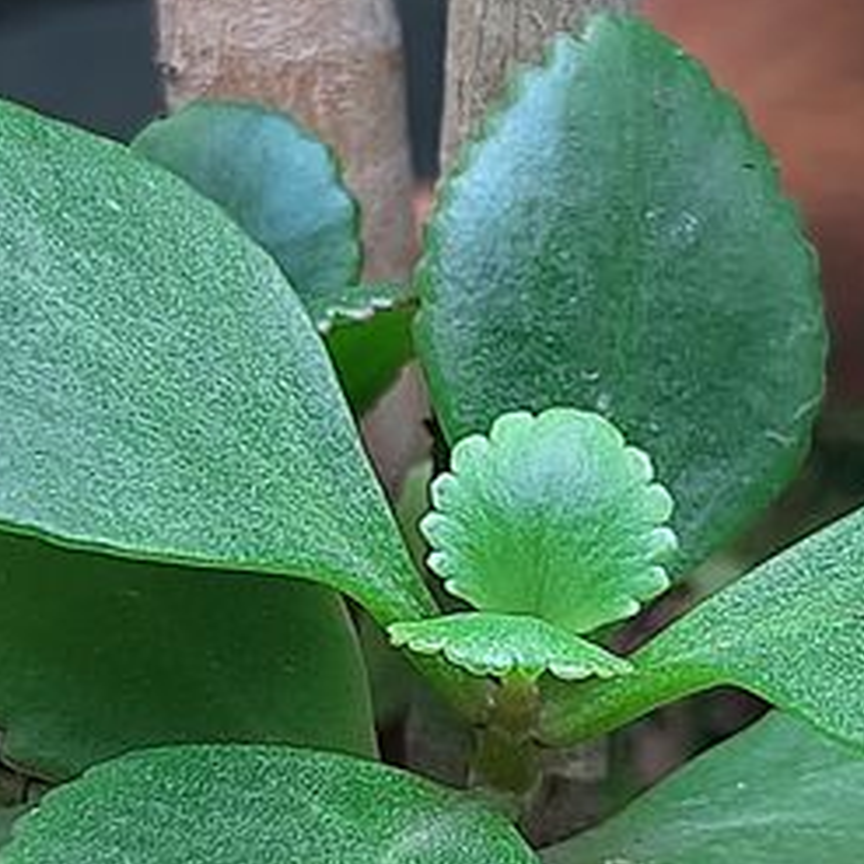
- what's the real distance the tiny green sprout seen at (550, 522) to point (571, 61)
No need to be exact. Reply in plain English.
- Around 54 mm.
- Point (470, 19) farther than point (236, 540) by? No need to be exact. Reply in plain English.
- Roughly 65 mm.
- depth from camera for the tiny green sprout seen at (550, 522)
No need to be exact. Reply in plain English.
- I'd estimate 346 mm.
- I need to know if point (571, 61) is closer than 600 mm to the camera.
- yes
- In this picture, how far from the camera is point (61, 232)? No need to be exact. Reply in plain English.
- It's about 343 mm away.
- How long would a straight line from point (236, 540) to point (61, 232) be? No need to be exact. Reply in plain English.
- It comes to 34 mm.
